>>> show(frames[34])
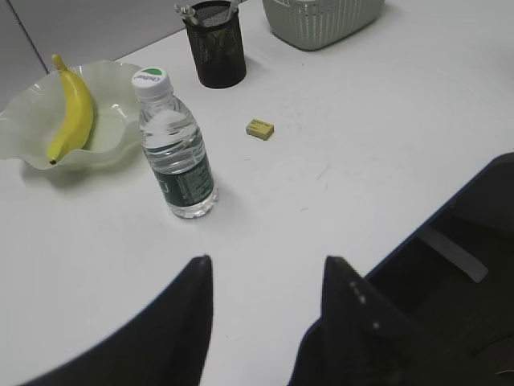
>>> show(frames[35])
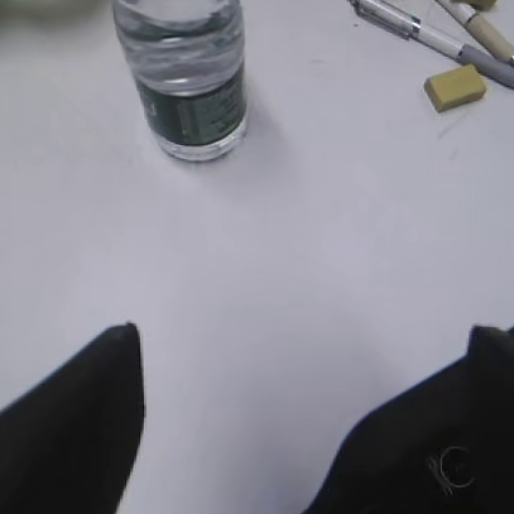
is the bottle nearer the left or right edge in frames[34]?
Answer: left
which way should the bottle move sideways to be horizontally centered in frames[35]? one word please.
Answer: right
